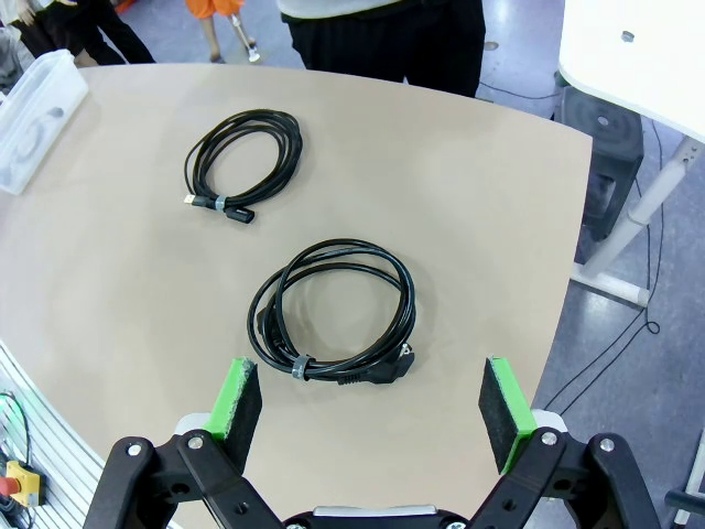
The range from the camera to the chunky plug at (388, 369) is 32.8 cm.
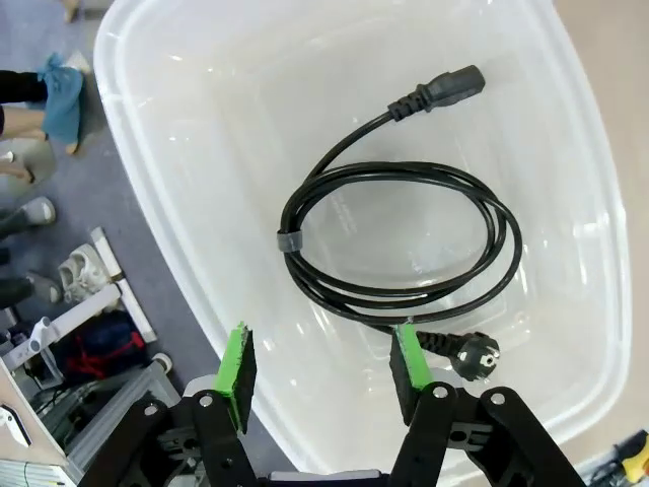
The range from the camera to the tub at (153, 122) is 16.7 cm.
